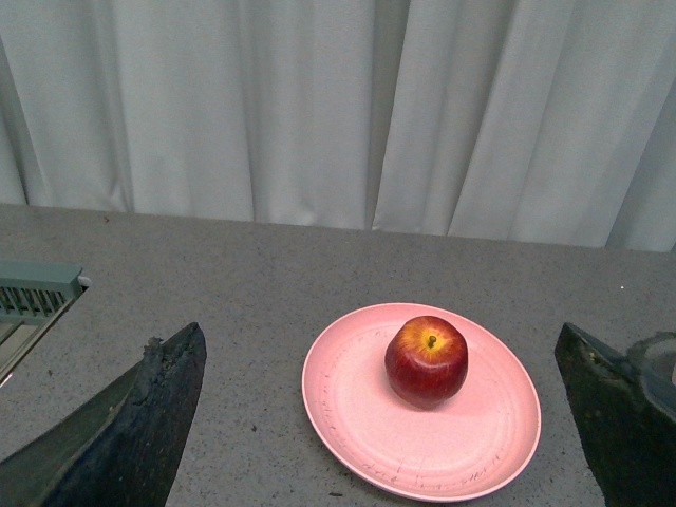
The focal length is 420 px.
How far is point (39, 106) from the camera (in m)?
0.628
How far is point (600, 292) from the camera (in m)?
0.606
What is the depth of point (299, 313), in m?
0.532
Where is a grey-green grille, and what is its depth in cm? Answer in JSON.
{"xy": [32, 292], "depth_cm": 57.9}
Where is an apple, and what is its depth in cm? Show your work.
Position in the image: (425, 361)
Opposite edges: (396, 392), (458, 330)
Apparent size = √((458 − 396)² + (392 − 330)²) = 88 px
Real size ≈ 8.3 cm
Depth = focal length × real size ÷ apparent size = 420 × 8.3 ÷ 88 = 39.6 cm
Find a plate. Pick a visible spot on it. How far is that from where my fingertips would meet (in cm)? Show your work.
Where the fingertips would meet: pixel (379, 336), depth ≈ 10.2 cm
Plate: pixel (359, 423), depth ≈ 39.5 cm
Ahead = object depth − fingertip depth = 39.5 − 10.2 = 29.3 cm
Right of the fingertips ≈ 1.1 cm
Down from the fingertips ≈ 13.5 cm
Distance = √(ahead² + right² + down²) = √(29.3² + 1.1² + 13.5²) = 32.3 cm
